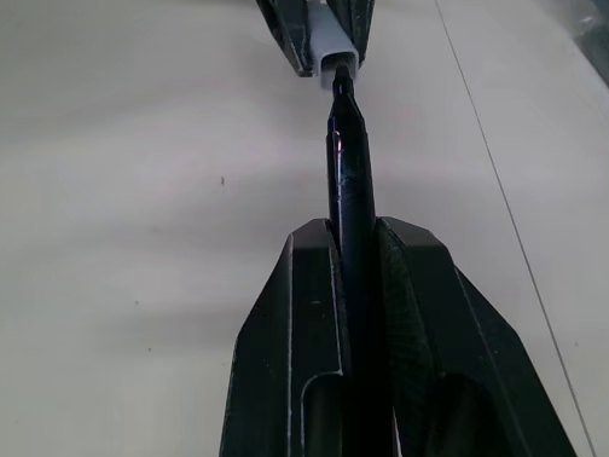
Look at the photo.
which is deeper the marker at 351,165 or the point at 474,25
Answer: The point at 474,25
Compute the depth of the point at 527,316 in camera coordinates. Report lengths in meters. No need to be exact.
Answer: Around 0.23 meters
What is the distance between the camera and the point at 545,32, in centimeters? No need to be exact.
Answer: Around 35 centimeters
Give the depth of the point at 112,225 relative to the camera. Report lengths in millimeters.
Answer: Around 177 millimeters
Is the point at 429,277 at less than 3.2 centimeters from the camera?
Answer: No
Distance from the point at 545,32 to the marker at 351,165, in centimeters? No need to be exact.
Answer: Around 32 centimeters
